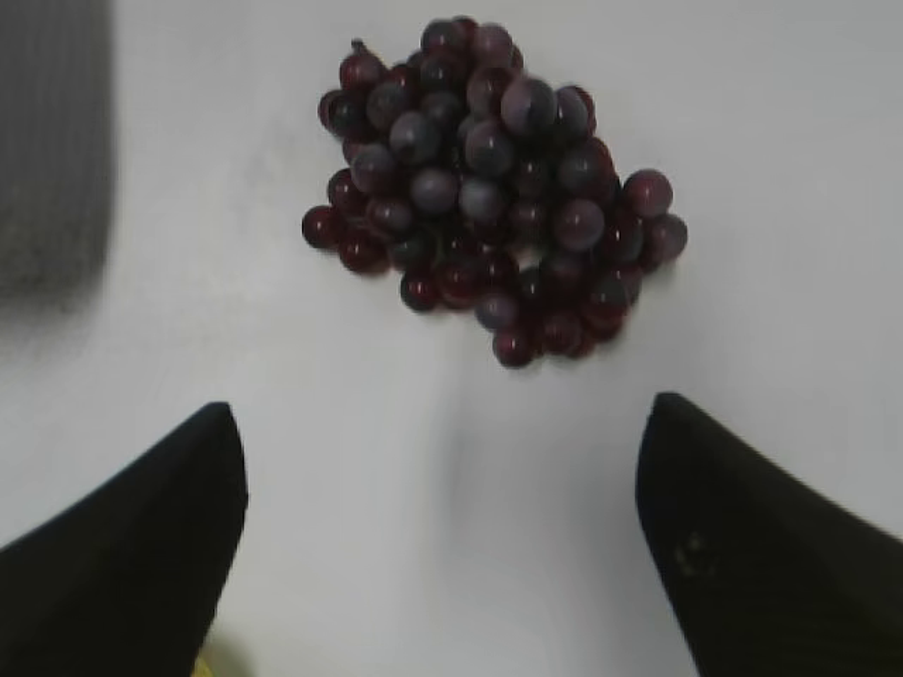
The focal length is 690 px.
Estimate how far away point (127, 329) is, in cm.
26.9
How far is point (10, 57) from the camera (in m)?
0.273
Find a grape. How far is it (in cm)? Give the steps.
Position in the image: (487, 184)
Edge pixels: (460, 194), (502, 210)
Apparent span = √((502 − 460)² + (210 − 194)²) = 45 px
Physical span ≈ 1.6 cm
Distance from the camera = focal length × physical span ÷ apparent span = 690 × 1.6 ÷ 45 = 24.5 cm
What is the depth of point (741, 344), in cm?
27.7
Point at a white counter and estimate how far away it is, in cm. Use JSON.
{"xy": [792, 169], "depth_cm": 28.3}
